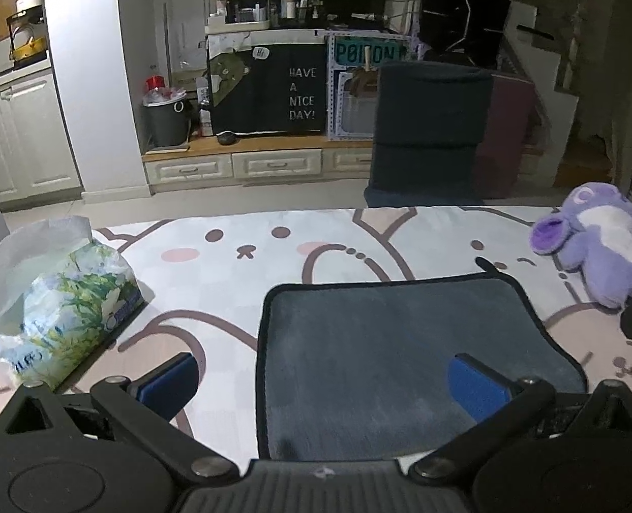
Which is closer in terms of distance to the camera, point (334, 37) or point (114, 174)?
point (334, 37)

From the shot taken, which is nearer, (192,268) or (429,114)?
(192,268)

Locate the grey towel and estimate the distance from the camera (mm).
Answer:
[401, 345], 340 mm

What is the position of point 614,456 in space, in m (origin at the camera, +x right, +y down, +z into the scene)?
(0.057, 0.038, 0.048)

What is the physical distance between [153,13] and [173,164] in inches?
37.61

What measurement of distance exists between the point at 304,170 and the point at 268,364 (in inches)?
71.32

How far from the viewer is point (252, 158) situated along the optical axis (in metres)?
1.966

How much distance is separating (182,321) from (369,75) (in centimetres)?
173.7

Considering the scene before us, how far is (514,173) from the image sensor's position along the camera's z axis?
75.51 inches

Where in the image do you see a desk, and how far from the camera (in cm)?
[233, 253], 45.5 cm

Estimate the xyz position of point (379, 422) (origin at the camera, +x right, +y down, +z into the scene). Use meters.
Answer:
(0.048, 0.125, 0.265)

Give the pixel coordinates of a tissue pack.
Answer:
(65,299)

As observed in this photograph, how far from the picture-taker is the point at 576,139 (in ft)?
7.756

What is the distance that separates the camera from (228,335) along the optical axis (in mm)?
360

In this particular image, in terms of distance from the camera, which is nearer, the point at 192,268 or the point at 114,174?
the point at 192,268

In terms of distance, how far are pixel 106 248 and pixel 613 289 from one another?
57.9 cm

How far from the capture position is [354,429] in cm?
26.0

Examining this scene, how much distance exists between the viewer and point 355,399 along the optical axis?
0.947 feet

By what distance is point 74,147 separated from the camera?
1.764 metres

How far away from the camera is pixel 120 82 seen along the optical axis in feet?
5.219
